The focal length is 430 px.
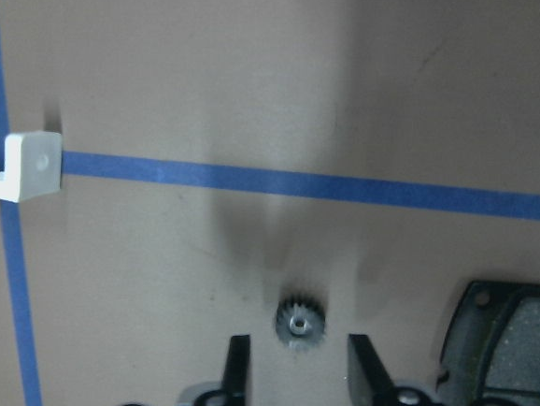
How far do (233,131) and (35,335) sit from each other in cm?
14.4

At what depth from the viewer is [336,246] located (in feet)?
0.59

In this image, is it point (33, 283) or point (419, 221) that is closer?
point (419, 221)

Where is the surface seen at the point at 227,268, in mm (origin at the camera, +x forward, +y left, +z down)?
(189, 19, 29)

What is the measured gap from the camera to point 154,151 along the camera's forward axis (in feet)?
0.58

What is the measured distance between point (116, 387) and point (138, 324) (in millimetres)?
40

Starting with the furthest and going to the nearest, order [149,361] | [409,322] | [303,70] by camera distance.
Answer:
[149,361], [409,322], [303,70]

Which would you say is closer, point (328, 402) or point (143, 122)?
point (143, 122)

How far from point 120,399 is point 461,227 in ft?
0.59

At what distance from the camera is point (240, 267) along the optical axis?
18.8 centimetres

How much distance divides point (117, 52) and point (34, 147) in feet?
0.16

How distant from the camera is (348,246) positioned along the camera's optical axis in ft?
0.59

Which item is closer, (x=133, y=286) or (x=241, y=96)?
(x=241, y=96)

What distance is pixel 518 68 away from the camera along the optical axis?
154 millimetres

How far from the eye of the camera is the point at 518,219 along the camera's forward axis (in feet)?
0.55

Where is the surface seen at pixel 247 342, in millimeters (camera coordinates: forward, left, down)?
(150, 8, 49)

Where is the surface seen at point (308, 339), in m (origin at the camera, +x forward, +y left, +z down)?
(0.189, -0.017, 0.059)

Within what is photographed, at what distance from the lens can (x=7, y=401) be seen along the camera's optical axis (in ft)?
0.74

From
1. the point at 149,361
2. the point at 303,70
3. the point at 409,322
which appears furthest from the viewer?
the point at 149,361

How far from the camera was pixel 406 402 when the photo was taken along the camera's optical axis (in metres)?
0.11

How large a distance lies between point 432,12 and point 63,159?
15.6 centimetres

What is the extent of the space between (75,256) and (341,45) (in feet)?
0.48

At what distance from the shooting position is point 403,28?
0.15 meters
